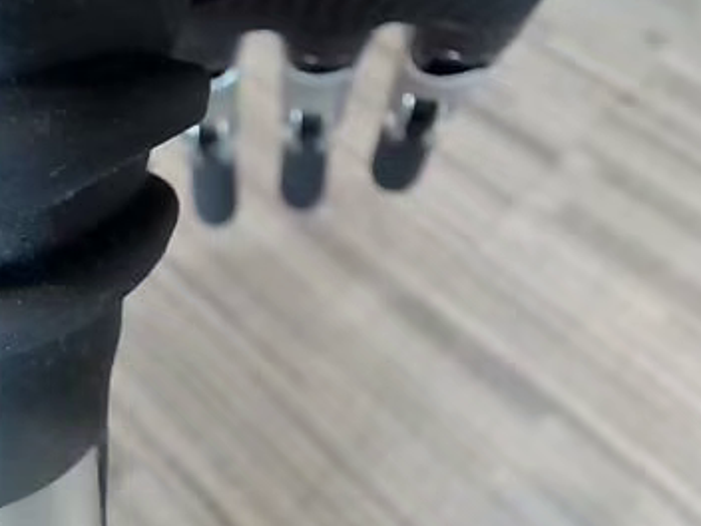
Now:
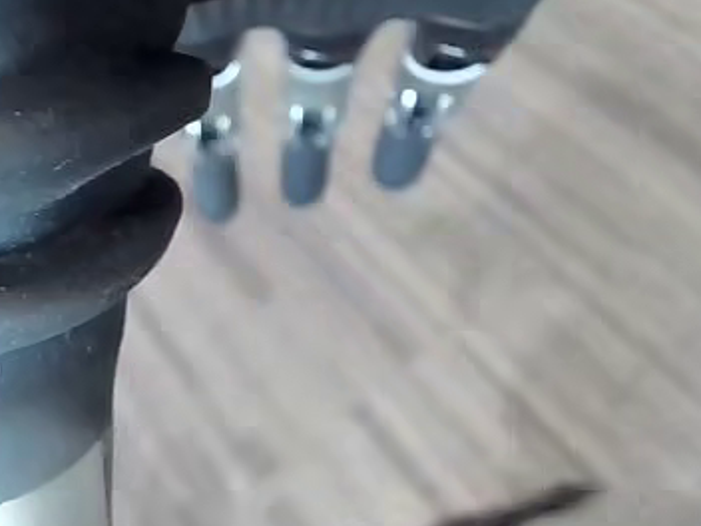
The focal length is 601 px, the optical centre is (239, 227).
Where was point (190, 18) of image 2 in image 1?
on the gripper
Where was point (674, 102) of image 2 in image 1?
[349, 213]
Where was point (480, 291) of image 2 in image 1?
[185, 398]
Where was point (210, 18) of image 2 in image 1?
on the gripper
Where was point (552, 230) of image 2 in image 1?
[250, 332]
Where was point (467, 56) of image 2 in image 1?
on the gripper
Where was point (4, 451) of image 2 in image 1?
on the gripper
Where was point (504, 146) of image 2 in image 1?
[210, 248]
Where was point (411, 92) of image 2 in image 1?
on the gripper
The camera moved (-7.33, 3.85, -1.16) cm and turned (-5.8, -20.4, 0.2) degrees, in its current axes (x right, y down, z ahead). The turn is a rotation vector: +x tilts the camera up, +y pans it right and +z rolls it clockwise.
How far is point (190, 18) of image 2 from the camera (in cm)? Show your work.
Match in image 1: it moves with the camera, so can't triangulate
Depth ≈ 8.6 cm
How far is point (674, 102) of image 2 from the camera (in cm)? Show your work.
Match in image 1: (349, 213)
Lens distortion: small
Corrected for the turn = (349, 213) rotated by (5.8, 20.4, -0.2) degrees = (599, 144)
Parallax in x = 599 - 674 = -75 px
Pixels from centre = 599 - 239 = 360 px
Depth = (focal length · move right - pixels from centre · move ahead) / parallax = (601 · (-7.33) - 360 · (-1.16)) / (-75) = (-4405.33 - (-417.6)) / (-75) = -3987.73 / (-75) = 53.2 cm
